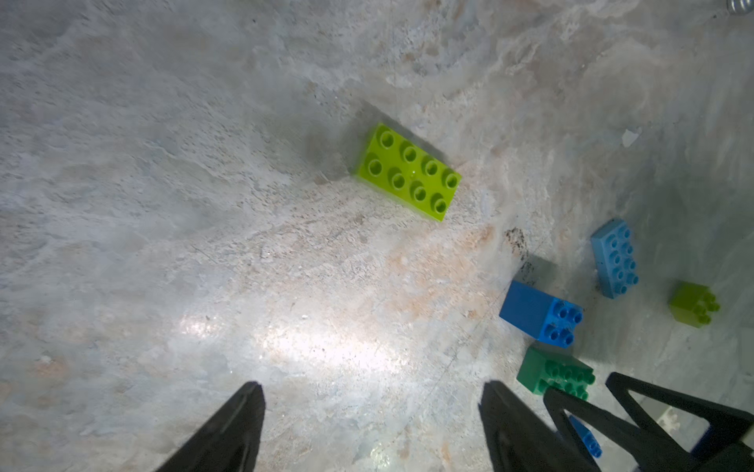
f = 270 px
In the real world, how wide is the lime oblong lego brick located at (399, 168)?
around 32 millimeters

real length of the lime oblong lego brick located at (399, 168)?
around 64 millimeters

